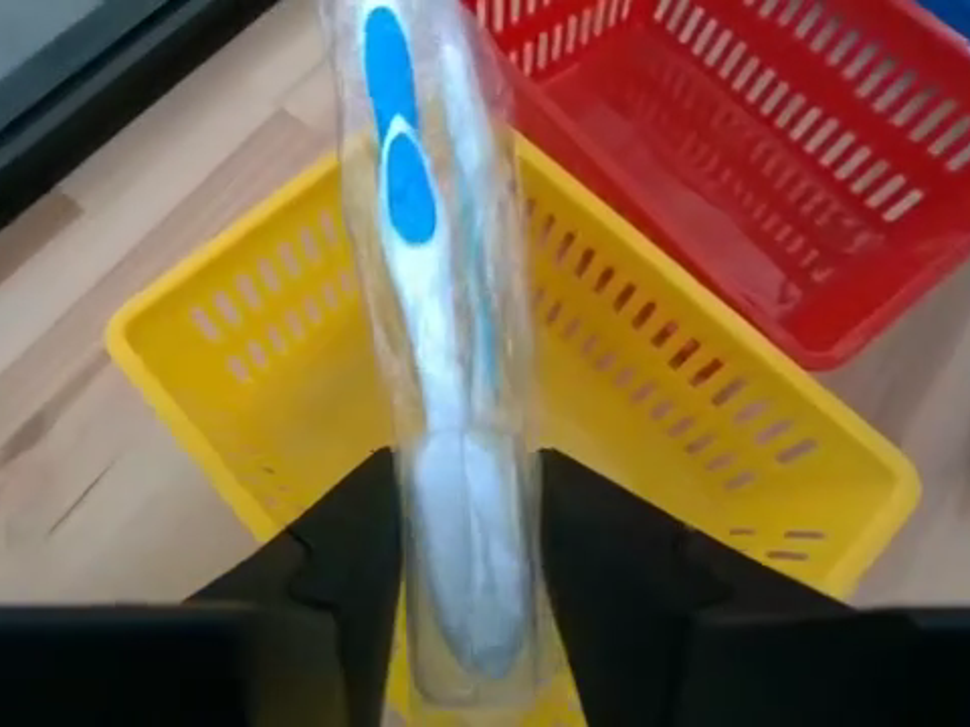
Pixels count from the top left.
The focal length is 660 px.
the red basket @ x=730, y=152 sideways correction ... 105 millimetres to the right
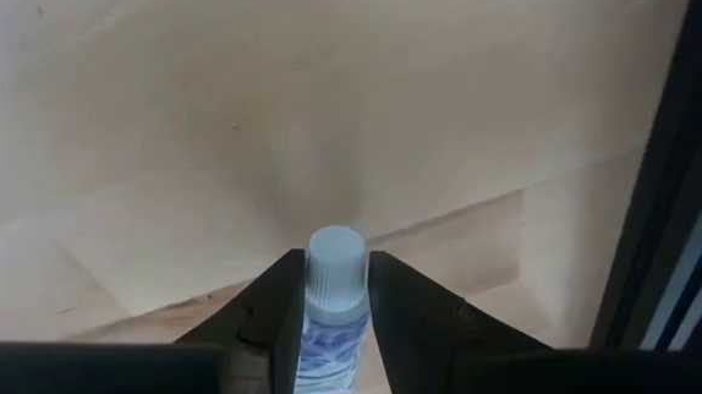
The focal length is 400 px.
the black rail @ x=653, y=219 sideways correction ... 110 millimetres to the right
